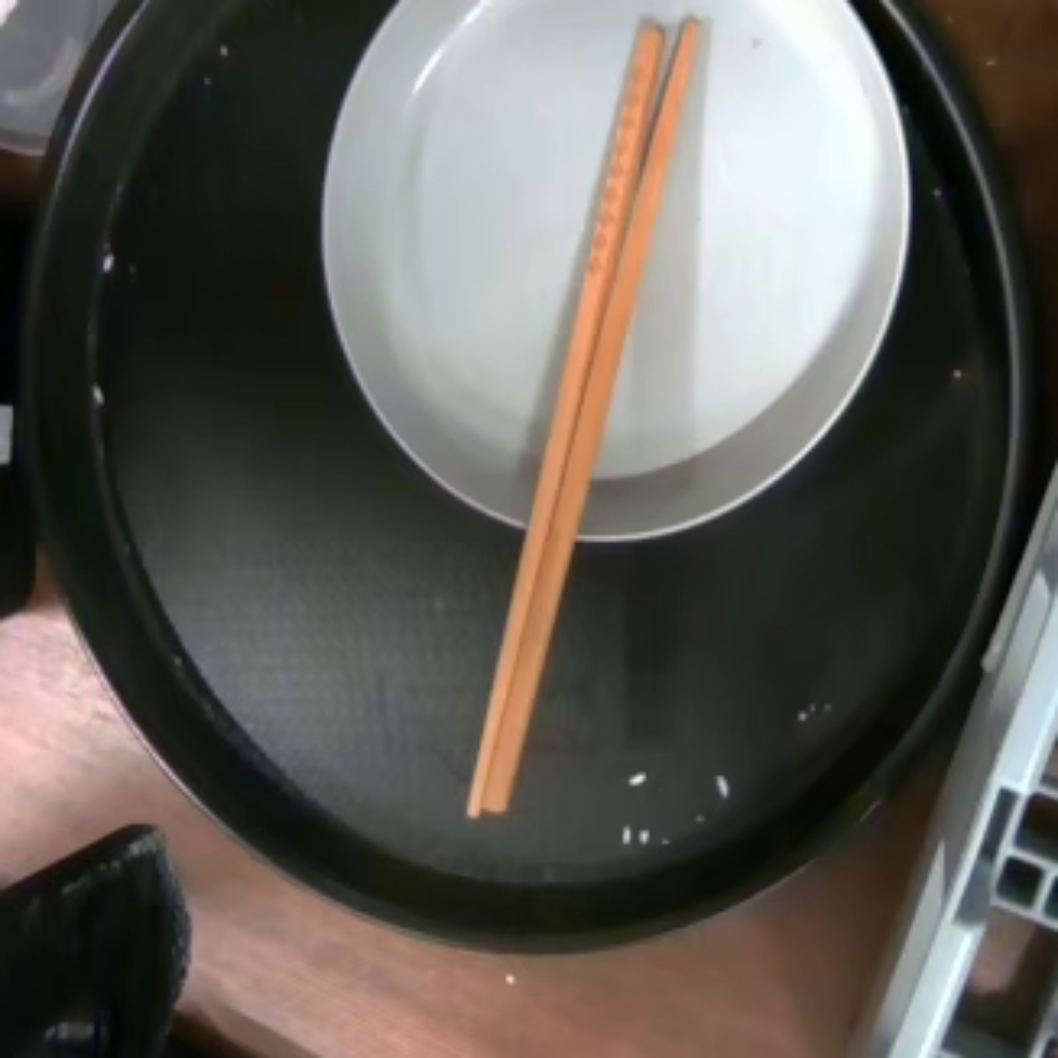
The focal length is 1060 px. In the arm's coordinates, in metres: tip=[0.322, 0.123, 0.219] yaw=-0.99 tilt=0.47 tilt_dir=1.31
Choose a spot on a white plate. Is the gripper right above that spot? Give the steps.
White plate: at (475, 124)
Where the gripper would land: (928, 558)
Gap right in the image: about -0.144 m
Gap up in the image: about 0.134 m
Image right, in the arm's axes = (cos(yaw), sin(yaw)) = (cos(-0.99), sin(-0.99)) = (0.549, -0.836)
Image up, in the arm's axes = (-sin(yaw), cos(yaw)) = (0.836, 0.549)
Move = gap right * image right + gap up * image up = -0.144 * (0.549, -0.836) + 0.134 * (0.836, 0.549) = (0.033, 0.194) m
New position = tip + move = (0.322, 0.123) + (0.033, 0.194) = (0.355, 0.317) m
Length of the move = sqrt(0.033^2 + 0.194^2) = 0.197 m
Lined up (within 0.02 m)? 0.197 >= 0.02, so no
